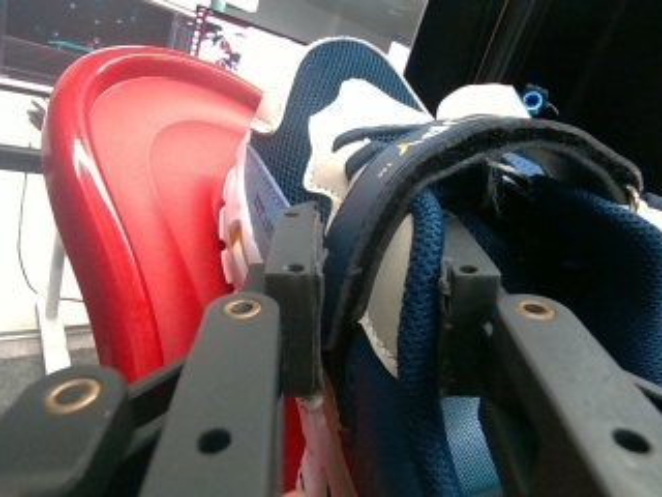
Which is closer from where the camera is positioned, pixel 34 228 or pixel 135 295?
pixel 135 295

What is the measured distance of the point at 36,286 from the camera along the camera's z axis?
1.687 metres

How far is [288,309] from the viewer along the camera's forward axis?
0.273 feet

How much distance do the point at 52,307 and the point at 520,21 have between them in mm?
1802

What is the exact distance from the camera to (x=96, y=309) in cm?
13.7

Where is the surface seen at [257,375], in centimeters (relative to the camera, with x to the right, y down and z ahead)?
(-1.0, 1.7, 6.0)

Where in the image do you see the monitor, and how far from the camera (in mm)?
(52, 40), 1235 mm

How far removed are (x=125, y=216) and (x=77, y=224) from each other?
0.015 metres

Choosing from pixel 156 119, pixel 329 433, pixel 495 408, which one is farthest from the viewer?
pixel 156 119

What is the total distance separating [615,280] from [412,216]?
0.185 ft

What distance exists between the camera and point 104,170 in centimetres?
15.7

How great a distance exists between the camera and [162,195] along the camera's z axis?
17.2 centimetres

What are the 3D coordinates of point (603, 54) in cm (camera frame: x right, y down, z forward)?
(75.3, -53.6, 122.7)

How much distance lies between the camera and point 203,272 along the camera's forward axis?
0.534 feet

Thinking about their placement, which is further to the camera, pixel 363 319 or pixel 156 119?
pixel 156 119

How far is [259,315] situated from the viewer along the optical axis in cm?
7.3

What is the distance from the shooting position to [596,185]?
0.379 ft

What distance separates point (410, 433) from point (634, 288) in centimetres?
6.5
